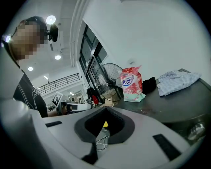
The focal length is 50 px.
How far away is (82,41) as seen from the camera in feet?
9.167

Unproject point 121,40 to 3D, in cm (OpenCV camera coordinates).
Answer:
(30.3, -80.7, 76.2)

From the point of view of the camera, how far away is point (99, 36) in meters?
1.133

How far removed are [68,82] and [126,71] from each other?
19.164ft

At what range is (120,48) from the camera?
2.841ft

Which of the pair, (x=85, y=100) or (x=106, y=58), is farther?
(x=85, y=100)

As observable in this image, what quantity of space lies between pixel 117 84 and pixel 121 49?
0.705 m

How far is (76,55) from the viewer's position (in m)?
3.788

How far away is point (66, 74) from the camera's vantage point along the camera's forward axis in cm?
453.8

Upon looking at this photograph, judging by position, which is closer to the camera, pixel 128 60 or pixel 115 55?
pixel 128 60

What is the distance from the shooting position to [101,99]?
335.8 cm

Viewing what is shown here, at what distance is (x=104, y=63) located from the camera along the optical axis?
1.987 m

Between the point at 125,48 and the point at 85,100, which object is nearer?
the point at 125,48

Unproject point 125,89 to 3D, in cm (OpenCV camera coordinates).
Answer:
(14.8, 5.2, 35.0)

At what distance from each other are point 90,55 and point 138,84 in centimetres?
261.8

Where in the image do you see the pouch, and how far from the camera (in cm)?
(132,84), 30.3 cm

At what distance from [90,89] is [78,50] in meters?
3.456

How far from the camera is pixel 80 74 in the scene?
467.6 centimetres
